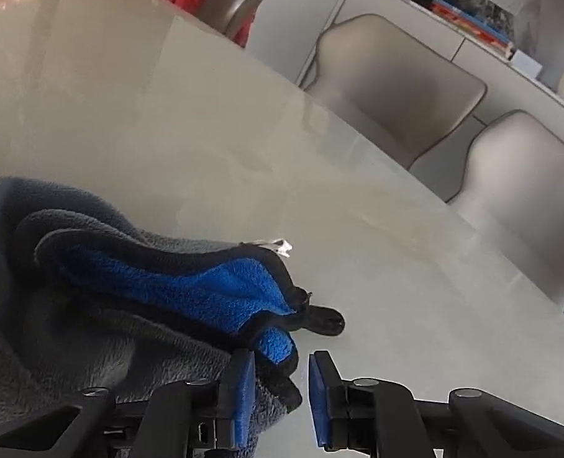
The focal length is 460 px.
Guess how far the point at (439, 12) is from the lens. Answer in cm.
132 cm
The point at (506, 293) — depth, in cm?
45 cm
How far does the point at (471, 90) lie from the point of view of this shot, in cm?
102 cm
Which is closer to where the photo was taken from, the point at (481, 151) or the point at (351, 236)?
The point at (351, 236)
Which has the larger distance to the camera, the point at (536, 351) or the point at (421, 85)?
The point at (421, 85)
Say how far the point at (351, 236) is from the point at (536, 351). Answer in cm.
22 cm
